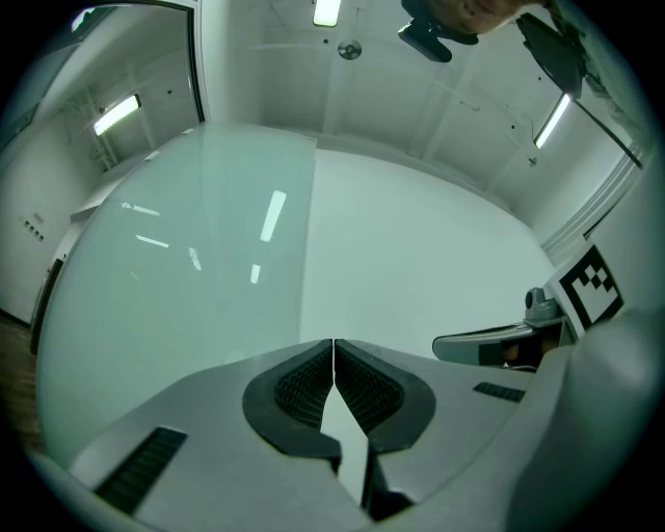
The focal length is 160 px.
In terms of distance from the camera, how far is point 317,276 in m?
0.598

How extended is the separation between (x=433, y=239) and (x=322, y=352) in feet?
3.329

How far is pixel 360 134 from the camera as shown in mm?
2080

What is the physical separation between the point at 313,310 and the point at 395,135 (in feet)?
9.719

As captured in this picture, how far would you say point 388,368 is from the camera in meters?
0.067

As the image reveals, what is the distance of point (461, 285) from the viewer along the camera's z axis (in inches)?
28.05

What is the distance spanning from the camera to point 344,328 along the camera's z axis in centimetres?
50.8

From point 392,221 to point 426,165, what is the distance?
2.440m

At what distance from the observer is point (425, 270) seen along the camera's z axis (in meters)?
0.712

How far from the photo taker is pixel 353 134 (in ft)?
6.850

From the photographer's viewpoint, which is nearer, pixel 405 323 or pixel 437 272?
pixel 405 323

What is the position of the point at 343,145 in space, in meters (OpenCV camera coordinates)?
(0.165, -1.751, 2.000)

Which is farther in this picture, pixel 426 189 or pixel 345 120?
pixel 345 120

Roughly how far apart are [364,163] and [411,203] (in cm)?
56.2

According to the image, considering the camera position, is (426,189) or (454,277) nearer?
(454,277)

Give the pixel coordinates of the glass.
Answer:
(178, 271)

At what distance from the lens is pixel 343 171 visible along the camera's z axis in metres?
1.057

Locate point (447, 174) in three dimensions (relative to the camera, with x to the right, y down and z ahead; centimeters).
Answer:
(217.8, -170.8, 233.9)
